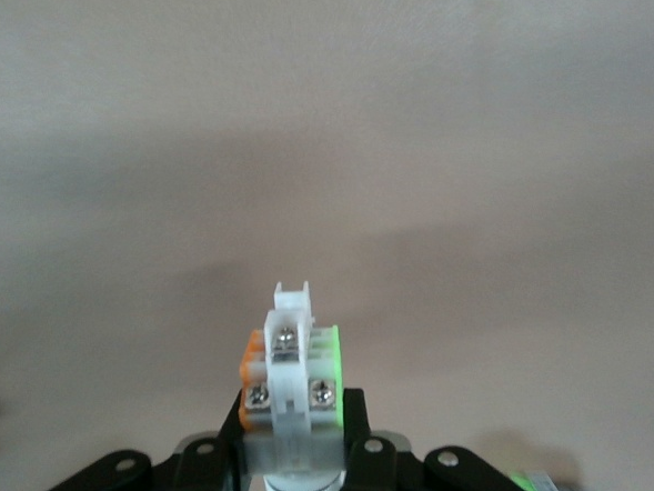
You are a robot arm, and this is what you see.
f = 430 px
**Question:** Work out how far the terminal block located at (290, 368) is from the camera's viewpoint. Round it. Write numbers in words.
**Answer:** Five inches.

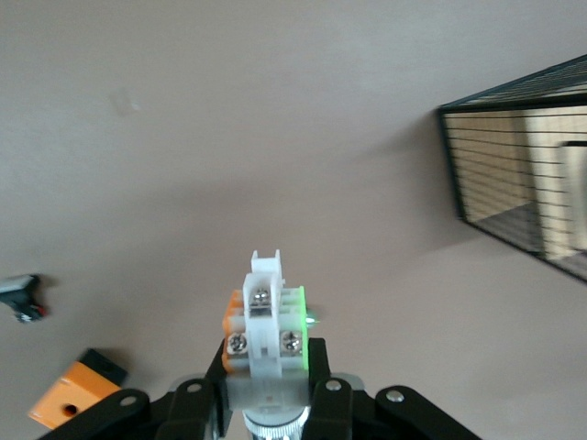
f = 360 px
**Question:** Work out how far the orange block located at (73, 394) is from the camera's viewpoint. Round it. Write numbers in words.
**Answer:** Eighteen inches.

